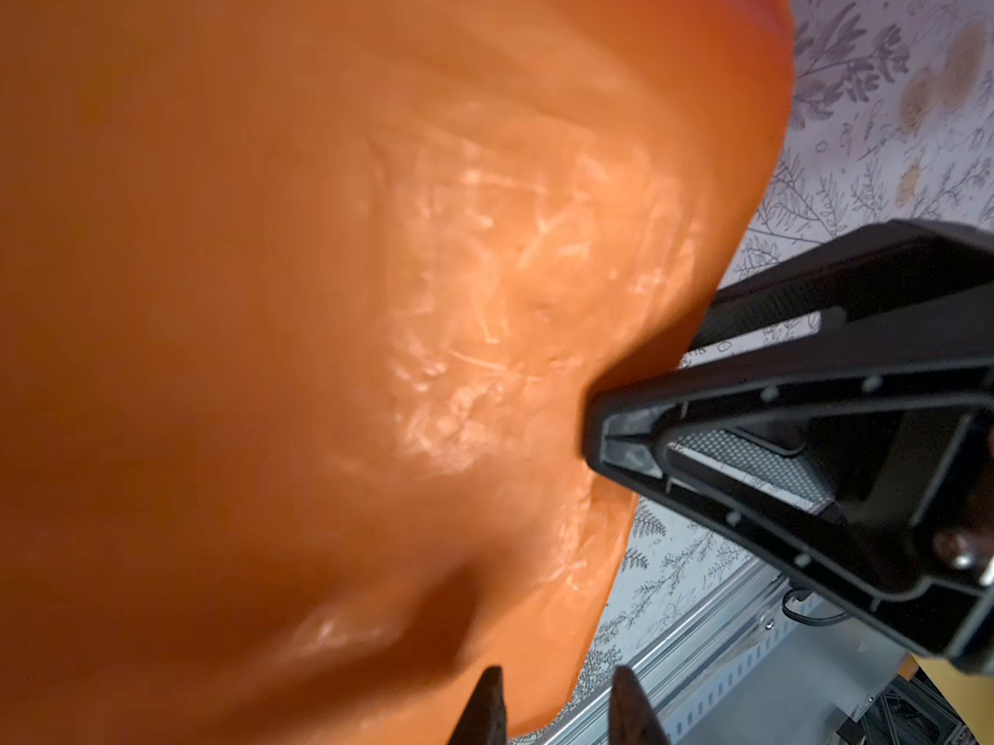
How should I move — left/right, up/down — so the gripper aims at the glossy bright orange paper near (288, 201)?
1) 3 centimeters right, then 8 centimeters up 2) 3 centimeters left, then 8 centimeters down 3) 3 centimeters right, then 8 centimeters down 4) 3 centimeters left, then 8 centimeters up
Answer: 4) 3 centimeters left, then 8 centimeters up
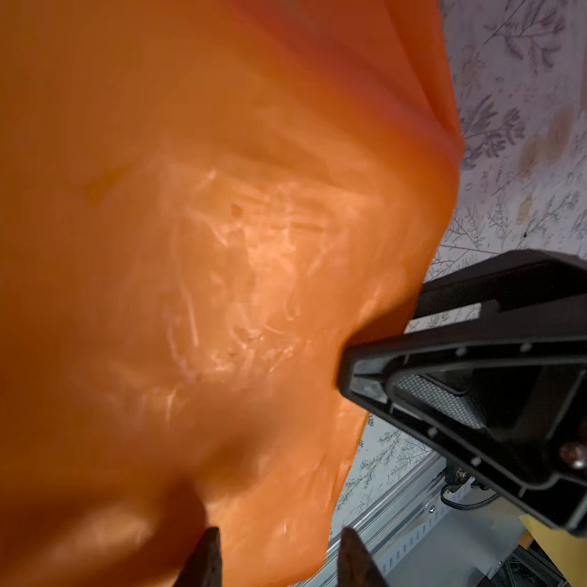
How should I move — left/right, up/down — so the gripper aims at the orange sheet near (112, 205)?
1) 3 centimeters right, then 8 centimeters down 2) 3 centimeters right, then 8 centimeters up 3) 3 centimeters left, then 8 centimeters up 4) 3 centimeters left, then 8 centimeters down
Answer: 3) 3 centimeters left, then 8 centimeters up
